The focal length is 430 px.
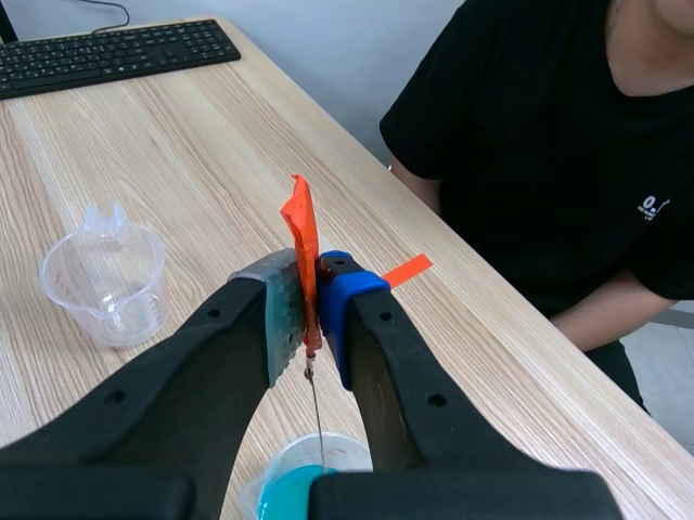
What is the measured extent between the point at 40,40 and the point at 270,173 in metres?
0.44

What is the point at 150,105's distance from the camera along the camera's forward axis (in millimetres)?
618

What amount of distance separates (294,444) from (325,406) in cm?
10.7

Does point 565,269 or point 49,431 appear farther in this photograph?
point 565,269

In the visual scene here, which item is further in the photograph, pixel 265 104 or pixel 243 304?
pixel 265 104

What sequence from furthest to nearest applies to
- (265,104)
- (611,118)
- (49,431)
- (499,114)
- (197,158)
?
(265,104), (197,158), (499,114), (611,118), (49,431)

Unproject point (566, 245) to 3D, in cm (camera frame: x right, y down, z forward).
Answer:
(28.3, -1.6, 56.2)

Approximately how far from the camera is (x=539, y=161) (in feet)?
1.67

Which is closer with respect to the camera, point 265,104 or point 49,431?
point 49,431

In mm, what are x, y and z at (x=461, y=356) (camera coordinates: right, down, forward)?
(114, 105, 447)

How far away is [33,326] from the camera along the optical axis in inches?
15.56

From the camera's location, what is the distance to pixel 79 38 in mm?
665

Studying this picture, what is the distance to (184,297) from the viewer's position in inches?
17.30

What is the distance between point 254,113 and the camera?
647 mm

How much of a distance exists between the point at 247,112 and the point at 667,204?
0.57 m

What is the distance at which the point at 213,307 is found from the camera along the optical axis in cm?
9.1

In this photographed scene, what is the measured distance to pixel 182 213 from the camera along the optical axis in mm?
507

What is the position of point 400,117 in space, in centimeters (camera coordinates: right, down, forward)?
(6.8, -20.1, 60.9)

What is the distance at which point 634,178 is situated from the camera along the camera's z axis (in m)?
0.47

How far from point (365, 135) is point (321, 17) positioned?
0.27 m

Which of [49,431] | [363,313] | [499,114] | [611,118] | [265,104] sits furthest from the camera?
[265,104]

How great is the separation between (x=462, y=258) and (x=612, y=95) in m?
0.23

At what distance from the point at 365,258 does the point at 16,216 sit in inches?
15.56
